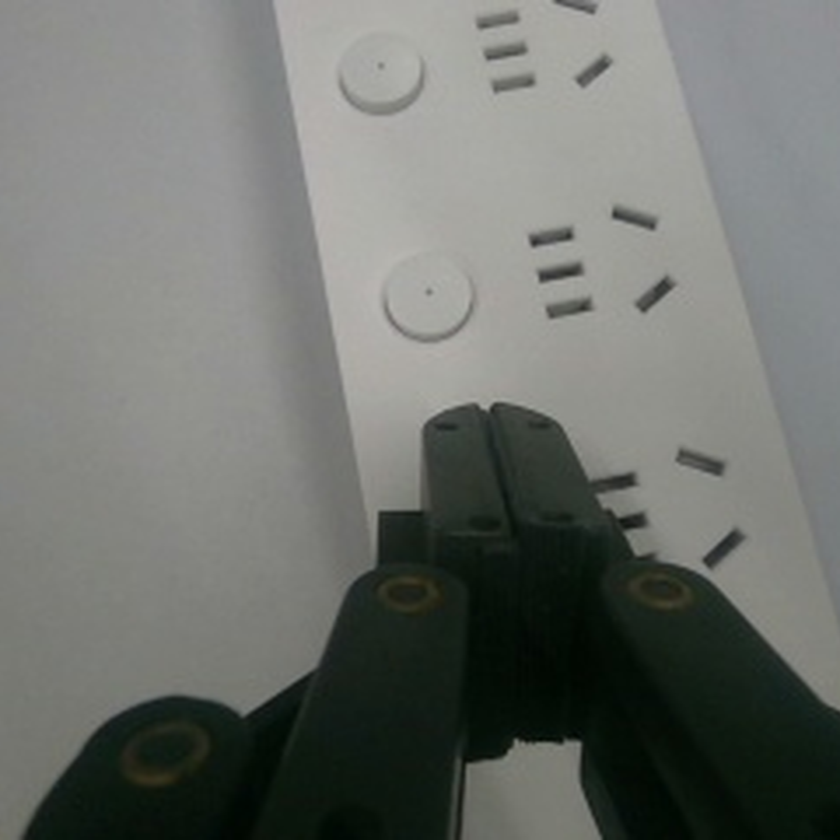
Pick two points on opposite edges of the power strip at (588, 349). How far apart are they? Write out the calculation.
Physical size ~ 6.6 cm
Edge pixels: (350, 419), (743, 305)
Apparent size = sqrt((743 - 350)**2 + (419 - 305)**2) = 409 px
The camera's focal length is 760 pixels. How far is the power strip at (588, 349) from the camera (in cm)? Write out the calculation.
Depth = focal length * physical size / apparent size = 760 * 6.6 / 409 = 12.3 cm
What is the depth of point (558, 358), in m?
0.121
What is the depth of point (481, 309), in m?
0.124
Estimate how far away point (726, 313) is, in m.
0.122
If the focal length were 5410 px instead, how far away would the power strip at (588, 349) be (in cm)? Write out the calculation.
Depth = focal length * physical size / apparent size = 5410 * 6.6 / 409 = 87.3 cm
